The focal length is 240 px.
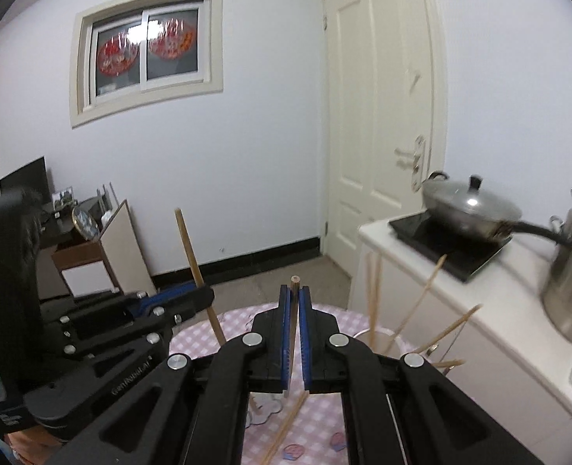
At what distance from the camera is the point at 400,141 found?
0.997 metres

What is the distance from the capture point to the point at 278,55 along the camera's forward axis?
1.284m

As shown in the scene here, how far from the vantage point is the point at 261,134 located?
1493mm

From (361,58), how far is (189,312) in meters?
1.436

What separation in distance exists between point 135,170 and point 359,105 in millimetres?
1407

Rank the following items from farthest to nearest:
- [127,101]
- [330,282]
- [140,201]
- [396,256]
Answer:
1. [330,282]
2. [140,201]
3. [127,101]
4. [396,256]

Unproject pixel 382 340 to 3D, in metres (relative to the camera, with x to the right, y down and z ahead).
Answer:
(0.140, 0.158, 0.308)

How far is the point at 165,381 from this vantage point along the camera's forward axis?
5.5 cm

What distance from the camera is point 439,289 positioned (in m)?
0.431

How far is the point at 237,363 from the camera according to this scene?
0.065m

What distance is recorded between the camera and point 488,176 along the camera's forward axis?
62.2 centimetres

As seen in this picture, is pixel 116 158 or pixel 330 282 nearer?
pixel 116 158

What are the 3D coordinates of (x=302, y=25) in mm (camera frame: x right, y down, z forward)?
(103, -1441, 1218)

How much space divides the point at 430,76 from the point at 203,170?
53.98 inches

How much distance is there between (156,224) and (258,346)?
1.647m

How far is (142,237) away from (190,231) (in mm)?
357

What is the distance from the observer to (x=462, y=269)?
416mm

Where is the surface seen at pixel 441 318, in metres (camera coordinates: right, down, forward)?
(0.339, 0.188, 0.426)

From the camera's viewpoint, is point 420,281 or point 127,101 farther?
point 127,101

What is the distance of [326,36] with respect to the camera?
121.4 cm

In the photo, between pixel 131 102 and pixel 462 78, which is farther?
pixel 131 102

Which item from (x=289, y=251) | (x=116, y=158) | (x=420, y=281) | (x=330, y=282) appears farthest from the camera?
(x=289, y=251)

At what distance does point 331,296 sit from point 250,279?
58.7 centimetres
